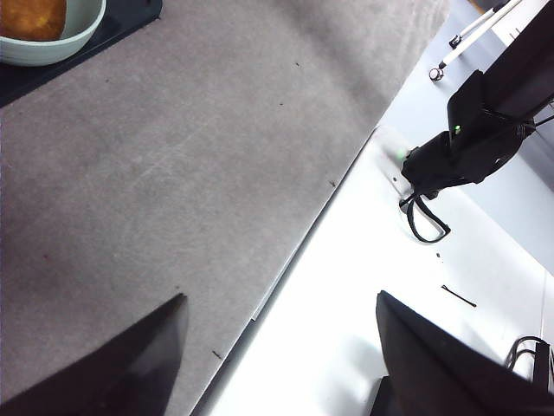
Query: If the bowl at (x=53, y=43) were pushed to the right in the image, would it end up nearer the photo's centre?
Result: yes
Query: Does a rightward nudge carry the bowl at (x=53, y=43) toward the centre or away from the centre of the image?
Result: toward the centre
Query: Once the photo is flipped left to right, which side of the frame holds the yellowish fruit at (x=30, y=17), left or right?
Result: right
